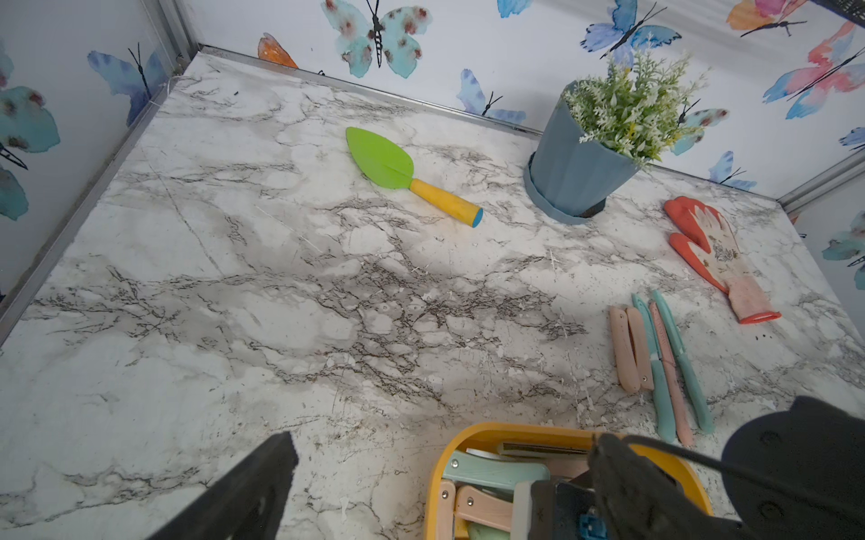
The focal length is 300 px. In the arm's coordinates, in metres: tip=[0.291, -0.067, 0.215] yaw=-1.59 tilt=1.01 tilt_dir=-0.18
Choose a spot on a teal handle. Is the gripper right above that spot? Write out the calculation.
Teal handle: pixel (692, 385)
Where the gripper would land: (378, 456)
Error right in the image ~ 0.379 m
Error up in the image ~ 0.072 m
Image right, in the arm's axes = (cos(yaw), sin(yaw)) = (cos(-1.59), sin(-1.59)) = (-0.019, -1.000)
Image up, in the arm's axes = (-sin(yaw), cos(yaw)) = (1.000, -0.019)
Move = error right * image right + error up * image up = 0.379 * (-0.019, -1.000) + 0.072 * (1.000, -0.019) = (0.065, -0.380) m
Target = tip + move = (0.291, -0.067) + (0.065, -0.380) = (0.356, -0.447) m
Length of the move = sqrt(0.065**2 + (-0.380)**2) = 0.386 m
Lined up (within 0.02 m)? 0.386 >= 0.02, so no
